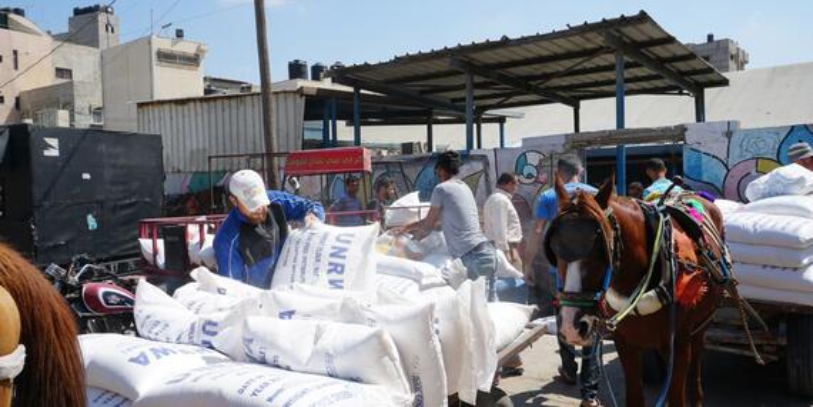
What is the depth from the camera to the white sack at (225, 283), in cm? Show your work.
Opposite edges: (193, 269), (257, 294)
Real size across the line of sight ≈ 35.3 cm
Size in pixels = √((257 − 193)² + (294 − 269)²) = 69 px
Focal length ≈ 650 px
Distance from the camera = focal length × real size / size in pixels = 650 × 35.3 / 69 = 332.5 cm
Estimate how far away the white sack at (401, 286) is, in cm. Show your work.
Opposite edges: (377, 281), (419, 289)
Real size across the line of sight ≈ 26.6 cm
Size in pixels = √((419 − 377)² + (289 − 281)²) = 43 px
Distance from the camera = focal length × real size / size in pixels = 650 × 26.6 / 43 = 402.1 cm
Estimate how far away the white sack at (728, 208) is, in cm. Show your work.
Opposite edges: (714, 201), (743, 204)
Real size across the line of sight ≈ 24.9 cm
Size in pixels = √((743 − 714)² + (204 − 201)²) = 29 px
Distance from the camera = focal length × real size / size in pixels = 650 × 24.9 / 29 = 558.1 cm
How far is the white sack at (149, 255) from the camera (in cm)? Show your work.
Opposite edges: (160, 238), (160, 269)
Real size across the line of sight ≈ 32.6 cm
Size in pixels = 269 − 238 = 31 px
Distance from the camera = focal length × real size / size in pixels = 650 × 32.6 / 31 = 683.5 cm
